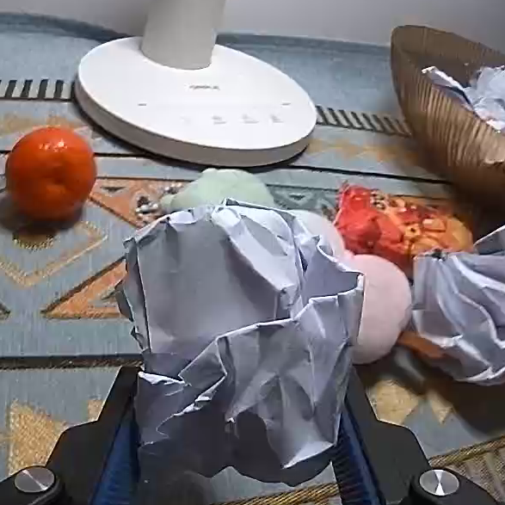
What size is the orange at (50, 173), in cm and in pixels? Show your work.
Actual size ≈ 4.0 cm
Opposite edges: (50, 126), (50, 220)
Size in the image = 220 − 126 = 94 px
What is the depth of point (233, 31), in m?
0.42
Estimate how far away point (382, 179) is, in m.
0.33
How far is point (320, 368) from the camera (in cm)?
9.6
